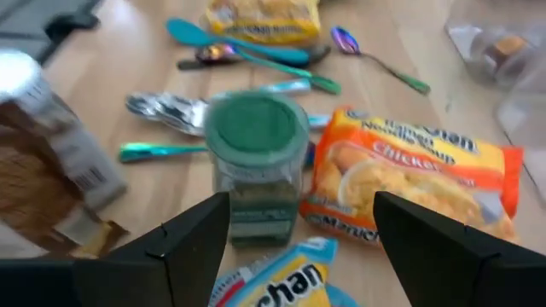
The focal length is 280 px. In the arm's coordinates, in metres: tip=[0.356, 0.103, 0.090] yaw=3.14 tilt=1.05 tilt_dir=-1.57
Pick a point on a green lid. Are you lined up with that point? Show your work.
Green lid: at (256, 162)
Spot straight below the gripper: (295, 251)
Error right in the image ~ -0.017 m
Error up in the image ~ 0.011 m
Image right, in the arm's axes = (cos(yaw), sin(yaw)) = (cos(3.14), sin(3.14)) = (-1.000, 0.002)
Image up, in the arm's axes = (-sin(yaw), cos(yaw)) = (-0.002, -1.000)
Move = error right * image right + error up * image up = -0.017 * (-1.000, 0.002) + 0.011 * (-0.002, -1.000) = (0.017, -0.011) m
Target = tip + move = (0.356, 0.103) + (0.017, -0.011) = (0.373, 0.092) m
Length of the move = sqrt(0.017**2 + (-0.011)**2) = 0.02025 m
Lined up (within 0.02 m)? 0.02025 >= 0.02, so no
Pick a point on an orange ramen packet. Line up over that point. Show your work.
Orange ramen packet: at (418, 179)
Spot straight below the gripper: (295, 251)
Error right in the image ~ 0.076 m
Error up in the image ~ 0.039 m
Image right, in the arm's axes = (cos(yaw), sin(yaw)) = (cos(3.14), sin(3.14)) = (-1.000, 0.002)
Image up, in the arm's axes = (-sin(yaw), cos(yaw)) = (-0.002, -1.000)
Move = error right * image right + error up * image up = 0.076 * (-1.000, 0.002) + 0.039 * (-0.002, -1.000) = (-0.076, -0.039) m
Target = tip + move = (0.356, 0.103) + (-0.076, -0.039) = (0.280, 0.064) m
Length of the move = sqrt((-0.076)**2 + (-0.039)**2) = 0.085 m
Lined up before moving (within 0.02 m)? 0.085 >= 0.02, so no
